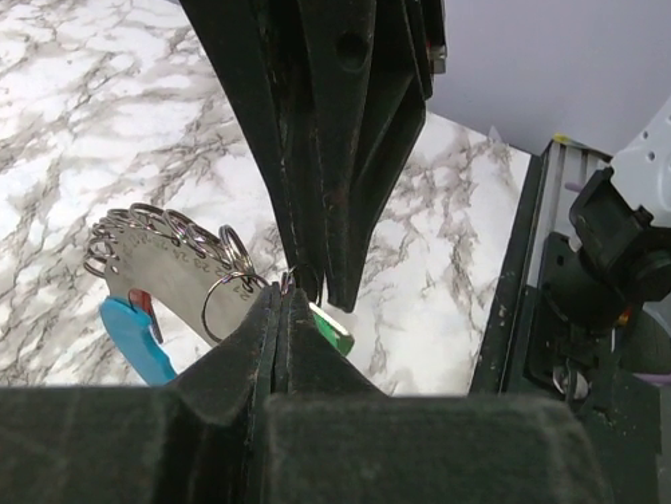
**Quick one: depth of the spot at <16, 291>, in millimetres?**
382 millimeters

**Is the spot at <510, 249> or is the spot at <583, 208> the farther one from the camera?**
The spot at <510, 249>

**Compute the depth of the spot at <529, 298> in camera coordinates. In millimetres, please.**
513 millimeters

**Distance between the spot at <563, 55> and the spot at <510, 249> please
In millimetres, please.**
277 millimeters

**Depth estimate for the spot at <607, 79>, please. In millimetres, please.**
653 millimeters

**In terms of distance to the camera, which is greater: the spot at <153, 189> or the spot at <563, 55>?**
The spot at <563, 55>

